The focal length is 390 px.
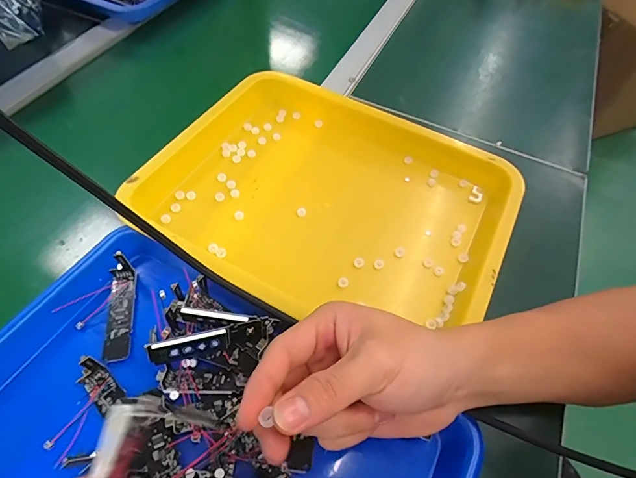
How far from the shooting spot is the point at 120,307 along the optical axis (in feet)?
1.029

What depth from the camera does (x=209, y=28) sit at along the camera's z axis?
2.405ft

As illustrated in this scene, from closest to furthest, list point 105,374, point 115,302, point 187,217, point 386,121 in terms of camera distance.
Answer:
1. point 105,374
2. point 115,302
3. point 187,217
4. point 386,121

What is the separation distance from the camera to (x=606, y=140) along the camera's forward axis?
1618 mm

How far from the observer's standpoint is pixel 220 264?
0.317m

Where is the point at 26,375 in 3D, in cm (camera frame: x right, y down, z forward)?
(-21.7, 10.2, 28.9)

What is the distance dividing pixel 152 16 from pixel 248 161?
0.359 metres

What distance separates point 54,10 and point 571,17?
85.2 cm

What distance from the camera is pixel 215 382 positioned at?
0.279 meters

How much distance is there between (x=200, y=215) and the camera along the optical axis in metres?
0.378

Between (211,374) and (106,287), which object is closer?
(211,374)

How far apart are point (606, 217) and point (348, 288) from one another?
1.650 meters

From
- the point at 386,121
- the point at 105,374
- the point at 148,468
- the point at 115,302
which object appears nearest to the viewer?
the point at 148,468

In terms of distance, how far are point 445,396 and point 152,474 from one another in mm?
186

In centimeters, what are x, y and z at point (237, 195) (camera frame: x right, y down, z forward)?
(-8.2, -4.4, 39.3)

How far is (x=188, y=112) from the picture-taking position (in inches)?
28.76

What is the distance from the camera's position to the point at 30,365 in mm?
292

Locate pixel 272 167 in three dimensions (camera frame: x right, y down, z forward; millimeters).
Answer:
(-48, -76, 416)

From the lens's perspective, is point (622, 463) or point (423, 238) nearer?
point (423, 238)

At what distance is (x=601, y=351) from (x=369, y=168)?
0.857ft

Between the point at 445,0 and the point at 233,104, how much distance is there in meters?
0.560

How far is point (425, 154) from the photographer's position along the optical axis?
42.5 cm

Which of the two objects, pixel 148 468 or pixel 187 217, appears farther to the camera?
pixel 187 217
